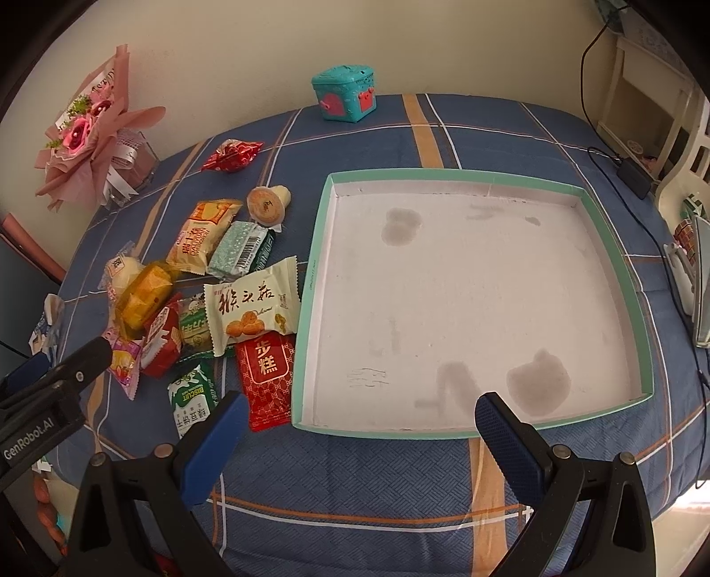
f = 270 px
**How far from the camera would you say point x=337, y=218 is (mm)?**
252 mm

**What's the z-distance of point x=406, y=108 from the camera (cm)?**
34.7 cm

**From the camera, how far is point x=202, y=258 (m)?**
0.240 m

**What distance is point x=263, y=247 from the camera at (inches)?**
9.4 in

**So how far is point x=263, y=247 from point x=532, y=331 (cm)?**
24.4 cm

